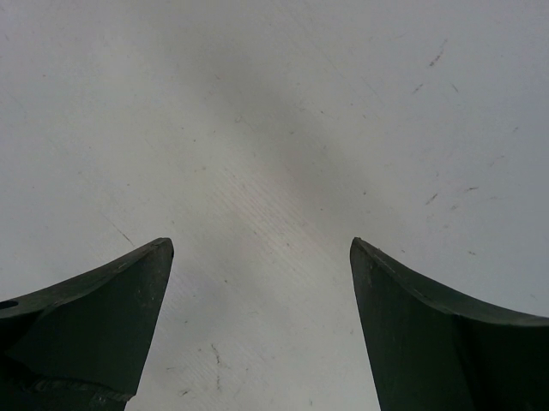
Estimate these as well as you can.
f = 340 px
the point at column 451, row 312 depth (from camera):
7.2 cm
the point at column 467, row 386 depth:
6.4 cm
the point at column 419, row 197-the point at column 27, row 372 closer to camera:
The point at column 27, row 372
farther item, the point at column 515, row 204 vs the point at column 179, row 366:
The point at column 515, row 204
depth of the point at column 190, row 201:
26.8 cm
the point at column 190, row 201 / the point at column 27, row 372 distance:
20.9 cm
